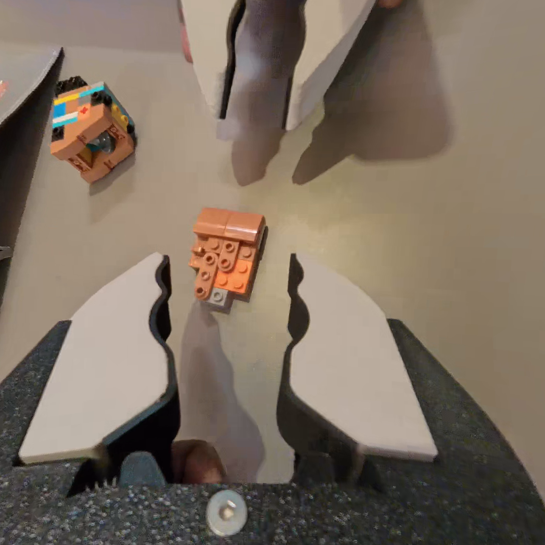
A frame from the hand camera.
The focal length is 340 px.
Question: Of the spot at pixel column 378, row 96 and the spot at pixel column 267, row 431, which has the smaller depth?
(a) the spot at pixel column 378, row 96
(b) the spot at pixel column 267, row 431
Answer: (b) the spot at pixel column 267, row 431

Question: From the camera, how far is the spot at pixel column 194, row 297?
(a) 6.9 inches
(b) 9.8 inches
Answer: (a) 6.9 inches

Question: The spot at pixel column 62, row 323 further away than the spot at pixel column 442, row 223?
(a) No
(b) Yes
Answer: (a) No

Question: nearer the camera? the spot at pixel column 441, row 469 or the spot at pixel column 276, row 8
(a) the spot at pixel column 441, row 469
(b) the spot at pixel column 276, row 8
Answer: (a) the spot at pixel column 441, row 469

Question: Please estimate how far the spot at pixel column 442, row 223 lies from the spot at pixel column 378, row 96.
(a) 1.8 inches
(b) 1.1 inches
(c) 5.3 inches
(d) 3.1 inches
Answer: (d) 3.1 inches

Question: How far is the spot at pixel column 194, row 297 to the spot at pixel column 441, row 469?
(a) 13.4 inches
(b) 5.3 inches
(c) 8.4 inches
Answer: (b) 5.3 inches

